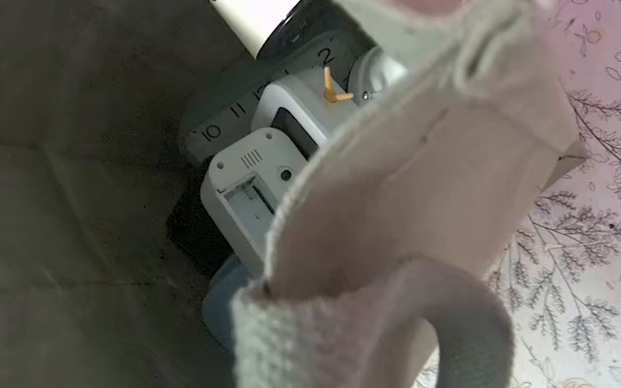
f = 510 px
The depth at the spot at pixel column 4, row 366 is 19.7 centimetres.
From where the picture was taken, the spot at pixel column 527, row 349 is about 35.1 centimetres away.
From the look of it, the spot at pixel column 523, row 367 is 35.1 centimetres from the camera.
The camera is separated from the spot at pixel column 19, row 74 by 24.0 centimetres.
Between the spot at pixel column 591, row 250 and the spot at pixel column 103, row 74, the object deeper in the scene is the spot at pixel column 591, row 250.
The distance from the spot at pixel column 103, row 74 to the spot at pixel column 557, row 270 is 30.8 centimetres.
A string stretched from the spot at pixel column 591, row 250 to the spot at pixel column 523, row 367 would measure 8.4 centimetres.
